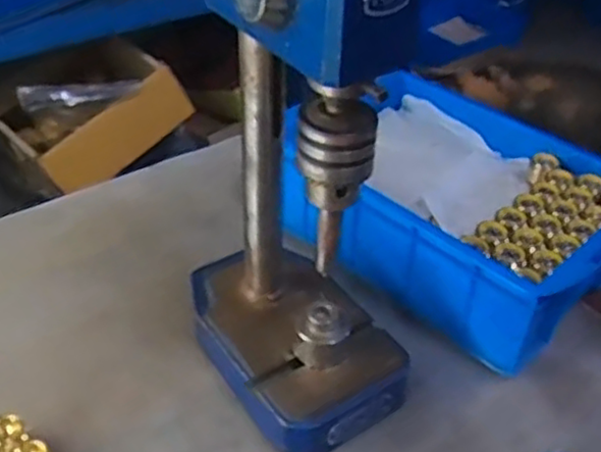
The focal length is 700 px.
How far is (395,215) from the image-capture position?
615mm

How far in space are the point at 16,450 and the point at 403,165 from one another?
1.381ft

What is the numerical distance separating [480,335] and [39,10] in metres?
0.937

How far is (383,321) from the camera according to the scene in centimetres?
61.6

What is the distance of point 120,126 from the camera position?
1.347 meters

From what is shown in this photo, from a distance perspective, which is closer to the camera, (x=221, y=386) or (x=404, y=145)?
(x=221, y=386)

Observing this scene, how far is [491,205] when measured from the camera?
26.95 inches

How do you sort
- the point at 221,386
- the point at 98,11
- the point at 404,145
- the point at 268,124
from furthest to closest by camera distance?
the point at 98,11
the point at 404,145
the point at 221,386
the point at 268,124

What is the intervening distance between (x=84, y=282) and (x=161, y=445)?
196 mm

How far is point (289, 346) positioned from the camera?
0.558m

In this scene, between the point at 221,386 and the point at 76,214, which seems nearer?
the point at 221,386

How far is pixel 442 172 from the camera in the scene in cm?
68.8

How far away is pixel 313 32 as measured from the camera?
366 mm

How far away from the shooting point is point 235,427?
54.9cm

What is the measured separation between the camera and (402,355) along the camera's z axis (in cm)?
56.2

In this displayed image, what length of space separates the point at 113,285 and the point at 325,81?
0.373 m

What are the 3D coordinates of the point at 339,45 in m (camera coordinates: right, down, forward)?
(0.020, -0.091, 0.358)

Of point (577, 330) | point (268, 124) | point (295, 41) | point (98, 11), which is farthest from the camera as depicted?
point (98, 11)

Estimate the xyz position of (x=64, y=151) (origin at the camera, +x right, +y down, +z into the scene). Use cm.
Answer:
(-42.9, -13.5, 133.0)

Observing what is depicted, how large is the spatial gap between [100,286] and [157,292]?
0.176ft

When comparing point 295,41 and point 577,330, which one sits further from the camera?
point 577,330

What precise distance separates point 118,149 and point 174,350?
0.828m

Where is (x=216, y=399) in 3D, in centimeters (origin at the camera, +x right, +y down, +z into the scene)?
(-6.8, 14.2, 57.0)
